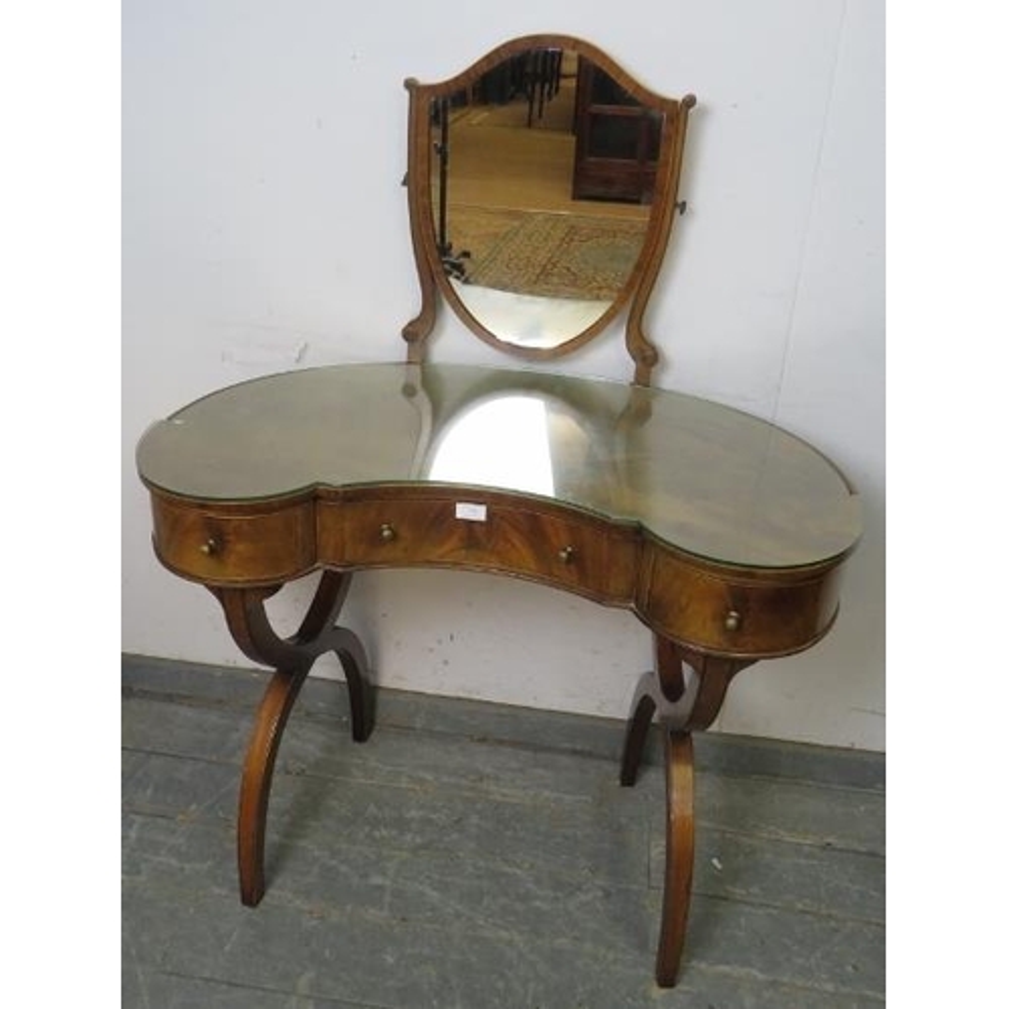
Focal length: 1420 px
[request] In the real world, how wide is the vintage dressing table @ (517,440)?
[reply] Approximately 1.05 m.
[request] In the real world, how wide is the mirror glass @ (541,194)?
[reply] Approximately 0.41 m.
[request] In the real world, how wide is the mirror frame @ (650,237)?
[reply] Approximately 0.46 m.
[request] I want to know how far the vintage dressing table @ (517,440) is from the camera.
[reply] 2.12 m.
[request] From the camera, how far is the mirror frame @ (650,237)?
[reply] Roughly 2.21 m from the viewpoint.
